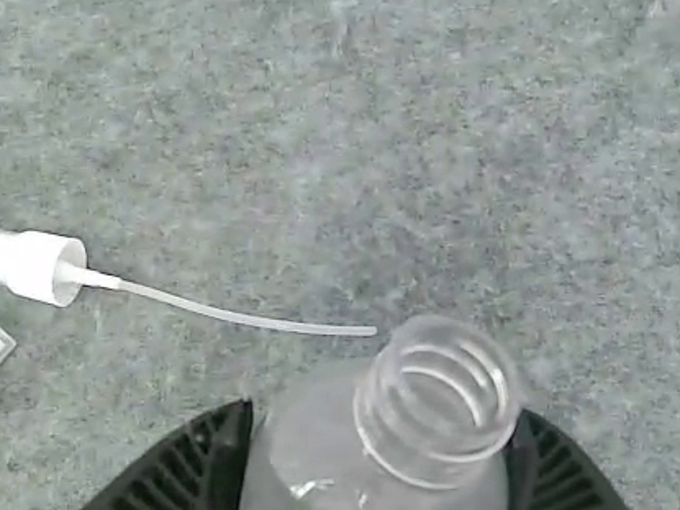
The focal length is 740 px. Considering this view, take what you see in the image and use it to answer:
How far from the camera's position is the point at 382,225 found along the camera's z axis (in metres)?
0.30

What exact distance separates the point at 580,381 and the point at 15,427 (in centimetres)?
20.2

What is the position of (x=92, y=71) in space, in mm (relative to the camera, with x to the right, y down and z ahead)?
(-107, -79, 329)

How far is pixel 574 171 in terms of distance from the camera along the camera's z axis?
316mm

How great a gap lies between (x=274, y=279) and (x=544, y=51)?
0.17 m

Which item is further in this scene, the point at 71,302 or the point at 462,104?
the point at 462,104

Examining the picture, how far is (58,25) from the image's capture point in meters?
0.34

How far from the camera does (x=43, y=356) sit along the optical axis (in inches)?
10.41

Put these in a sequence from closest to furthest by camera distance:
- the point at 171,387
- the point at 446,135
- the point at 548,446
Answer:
the point at 548,446 → the point at 171,387 → the point at 446,135

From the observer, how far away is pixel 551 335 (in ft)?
0.92

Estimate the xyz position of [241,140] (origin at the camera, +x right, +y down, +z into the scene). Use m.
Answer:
(-0.041, -0.048, 0.315)

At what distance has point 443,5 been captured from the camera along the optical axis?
357 mm

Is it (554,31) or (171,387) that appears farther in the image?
(554,31)

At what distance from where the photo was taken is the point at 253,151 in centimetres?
31.2

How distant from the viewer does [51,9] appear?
34.6cm

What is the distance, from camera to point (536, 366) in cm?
27.4

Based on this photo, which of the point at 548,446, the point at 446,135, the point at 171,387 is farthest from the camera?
the point at 446,135

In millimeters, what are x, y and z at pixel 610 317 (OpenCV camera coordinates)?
(105, 24, 285)

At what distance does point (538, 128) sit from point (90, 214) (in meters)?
0.19

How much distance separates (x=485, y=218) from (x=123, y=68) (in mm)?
170

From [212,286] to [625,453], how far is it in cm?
16.4

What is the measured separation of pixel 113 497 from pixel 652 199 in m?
0.27
